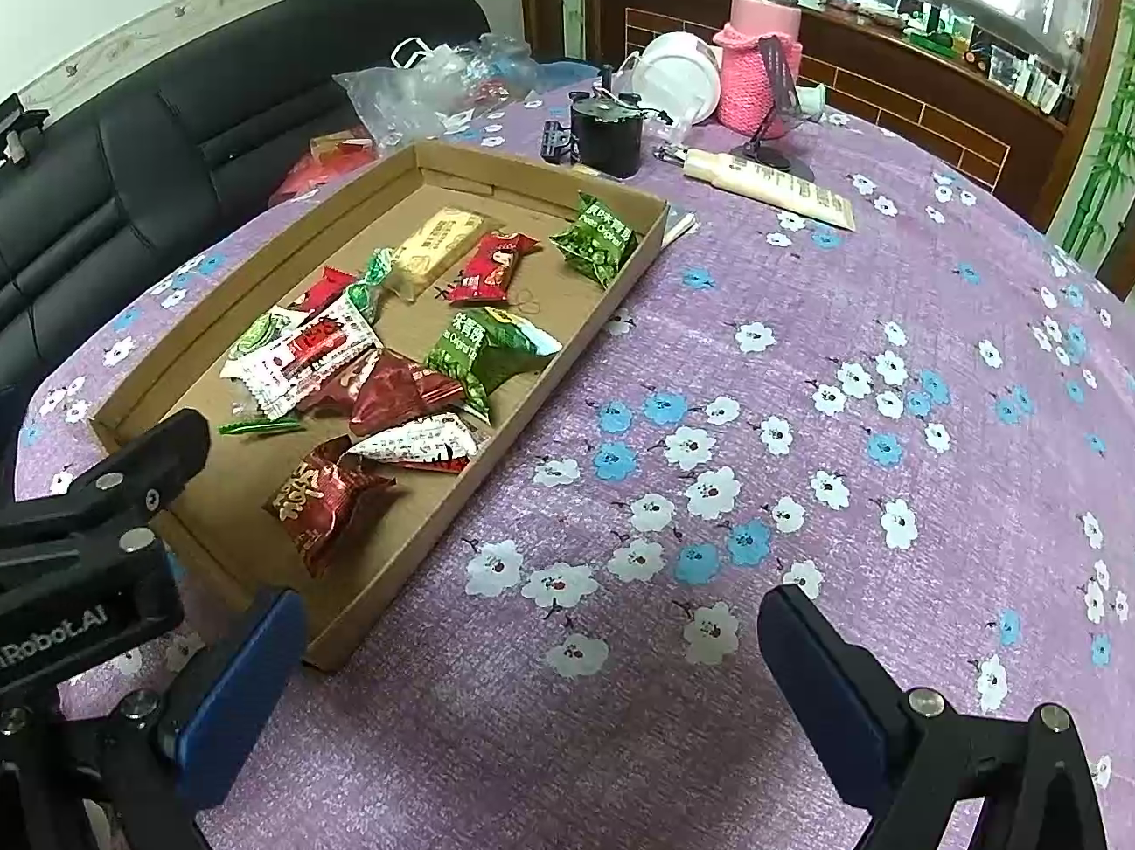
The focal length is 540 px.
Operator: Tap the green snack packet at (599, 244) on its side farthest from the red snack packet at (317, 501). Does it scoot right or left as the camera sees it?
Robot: left
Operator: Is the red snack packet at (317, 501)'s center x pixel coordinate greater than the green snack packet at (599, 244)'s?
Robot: no
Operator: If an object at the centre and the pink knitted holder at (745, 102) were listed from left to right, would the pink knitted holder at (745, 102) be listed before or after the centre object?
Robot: after
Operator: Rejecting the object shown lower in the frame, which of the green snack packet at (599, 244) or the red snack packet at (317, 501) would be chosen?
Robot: the green snack packet
